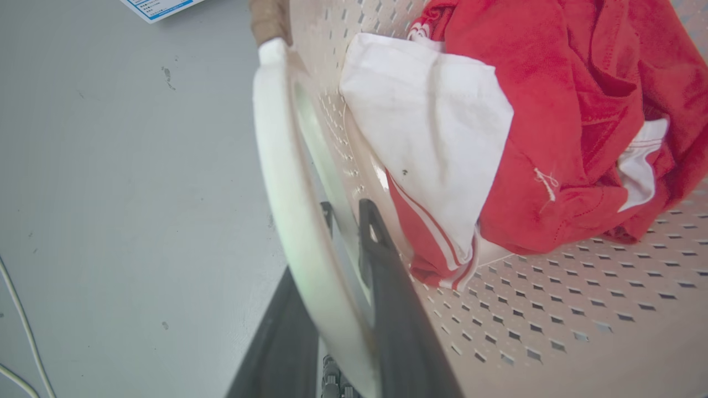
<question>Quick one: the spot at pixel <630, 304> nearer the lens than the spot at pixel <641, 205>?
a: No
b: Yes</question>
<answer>b</answer>
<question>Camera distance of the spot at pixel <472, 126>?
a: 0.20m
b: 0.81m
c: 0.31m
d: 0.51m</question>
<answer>a</answer>
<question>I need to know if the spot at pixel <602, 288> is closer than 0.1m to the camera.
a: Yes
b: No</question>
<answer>b</answer>
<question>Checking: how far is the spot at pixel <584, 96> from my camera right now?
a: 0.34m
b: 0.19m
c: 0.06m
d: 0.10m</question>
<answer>b</answer>
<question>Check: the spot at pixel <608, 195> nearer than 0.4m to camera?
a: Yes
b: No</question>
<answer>a</answer>
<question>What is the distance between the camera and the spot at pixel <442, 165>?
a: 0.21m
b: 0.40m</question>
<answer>a</answer>
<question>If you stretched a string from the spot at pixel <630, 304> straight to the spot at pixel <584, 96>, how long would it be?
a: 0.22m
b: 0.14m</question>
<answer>b</answer>
